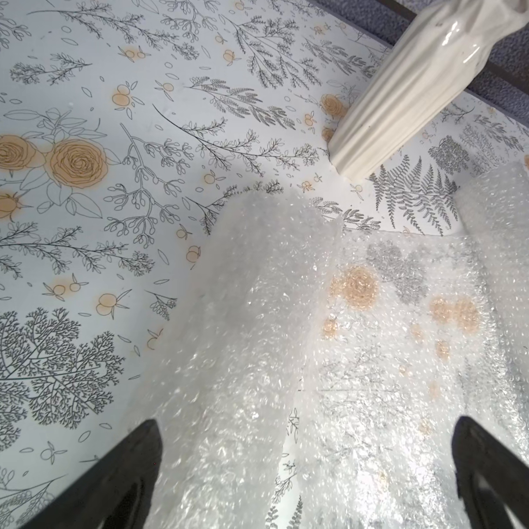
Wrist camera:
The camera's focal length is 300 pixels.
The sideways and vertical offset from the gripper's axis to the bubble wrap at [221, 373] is 0.045 m to the left and 0.038 m down.
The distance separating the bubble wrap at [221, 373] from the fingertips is 0.083 m.
